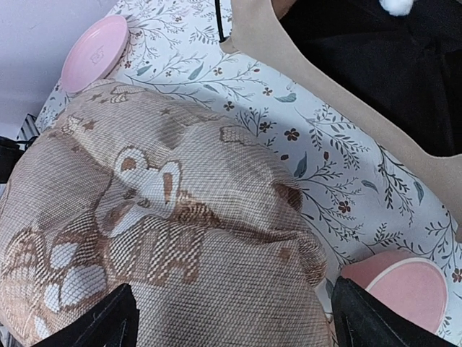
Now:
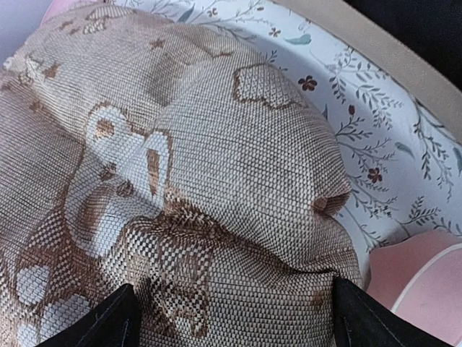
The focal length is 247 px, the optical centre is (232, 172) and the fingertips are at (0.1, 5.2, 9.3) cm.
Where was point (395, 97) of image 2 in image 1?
[362, 143]
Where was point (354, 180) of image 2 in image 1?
[327, 211]
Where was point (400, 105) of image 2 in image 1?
[367, 149]
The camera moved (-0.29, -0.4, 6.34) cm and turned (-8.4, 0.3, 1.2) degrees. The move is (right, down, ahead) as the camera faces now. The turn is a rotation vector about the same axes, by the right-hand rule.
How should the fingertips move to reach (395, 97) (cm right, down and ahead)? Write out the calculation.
Same point in image 1: (362, 143)
Lens distortion: too large to triangulate
Depth ≈ 18.9 cm
Right of the camera ≈ 15.3 cm
Down from the camera ≈ -7.0 cm
Offset = (right, down, depth) - fingertips = (15.3, -7.0, 18.9) - (0.1, 5.2, 9.3) = (15.2, -12.2, 9.6) cm
Between the fingers? no
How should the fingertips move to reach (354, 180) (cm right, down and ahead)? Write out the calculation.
Same point in image 1: (327, 211)
Lens distortion: too large to triangulate
Depth ≈ 19.9 cm
Right of the camera ≈ 10.8 cm
Down from the camera ≈ 0.7 cm
Offset = (right, down, depth) - fingertips = (10.8, 0.7, 19.9) - (0.1, 5.2, 9.3) = (10.7, -4.5, 10.6) cm
Between the fingers? no
